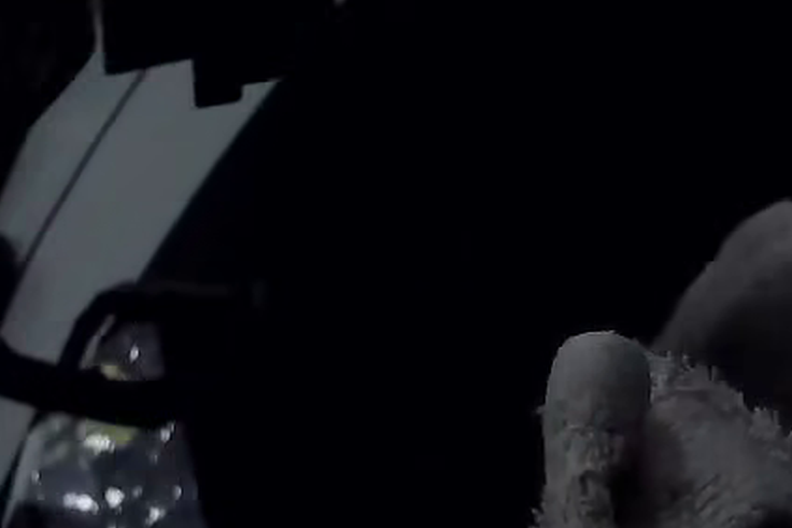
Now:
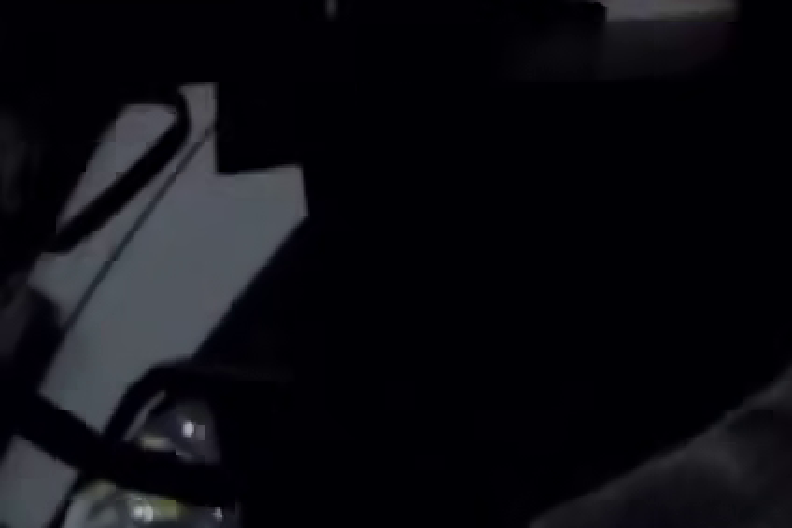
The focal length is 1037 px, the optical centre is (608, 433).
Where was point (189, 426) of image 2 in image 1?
[135, 351]
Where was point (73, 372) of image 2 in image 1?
[31, 315]
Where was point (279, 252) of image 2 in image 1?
[221, 167]
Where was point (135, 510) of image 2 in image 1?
[86, 441]
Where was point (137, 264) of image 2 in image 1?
[90, 193]
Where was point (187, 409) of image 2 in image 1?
[134, 332]
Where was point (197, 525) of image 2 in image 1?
[144, 450]
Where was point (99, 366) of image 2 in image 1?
[56, 299]
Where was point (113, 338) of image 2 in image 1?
[68, 270]
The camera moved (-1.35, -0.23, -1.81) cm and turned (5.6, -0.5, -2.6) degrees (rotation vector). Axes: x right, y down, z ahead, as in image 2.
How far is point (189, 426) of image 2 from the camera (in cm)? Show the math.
In image 1: (135, 351)
Lens distortion: too large to triangulate
Depth by eye ~ 42.9 cm
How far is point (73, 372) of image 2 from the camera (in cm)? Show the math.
In image 1: (31, 315)
Lens distortion: too large to triangulate
Depth by eye ~ 58.5 cm
